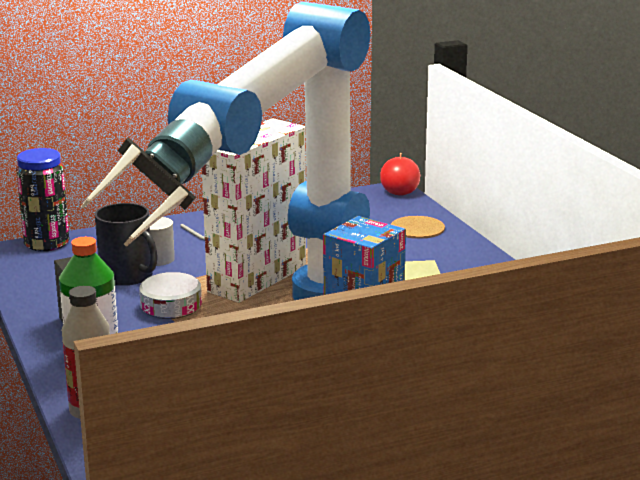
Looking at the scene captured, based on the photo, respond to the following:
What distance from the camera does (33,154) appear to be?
192.4 centimetres

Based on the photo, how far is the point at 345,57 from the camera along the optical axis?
1.618 metres

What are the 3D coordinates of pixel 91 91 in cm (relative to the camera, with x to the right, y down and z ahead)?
(-38.4, -24.9, 214.3)

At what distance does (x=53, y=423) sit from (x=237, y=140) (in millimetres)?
398

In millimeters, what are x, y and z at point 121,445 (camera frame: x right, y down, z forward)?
(-186, 193, 1196)

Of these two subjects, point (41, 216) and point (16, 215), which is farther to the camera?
point (16, 215)

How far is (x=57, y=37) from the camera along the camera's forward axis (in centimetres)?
208.7

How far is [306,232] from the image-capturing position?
1.739 meters

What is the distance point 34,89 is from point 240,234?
1.834 feet

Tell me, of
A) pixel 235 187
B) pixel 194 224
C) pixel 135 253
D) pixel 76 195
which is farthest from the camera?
pixel 76 195

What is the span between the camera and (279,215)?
181.4 centimetres

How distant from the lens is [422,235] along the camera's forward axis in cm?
199.8

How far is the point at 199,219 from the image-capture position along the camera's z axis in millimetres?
2073

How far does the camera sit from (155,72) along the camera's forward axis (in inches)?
85.60

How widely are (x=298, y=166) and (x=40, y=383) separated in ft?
1.601

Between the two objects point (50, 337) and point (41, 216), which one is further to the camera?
point (41, 216)

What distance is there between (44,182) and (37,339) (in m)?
0.310
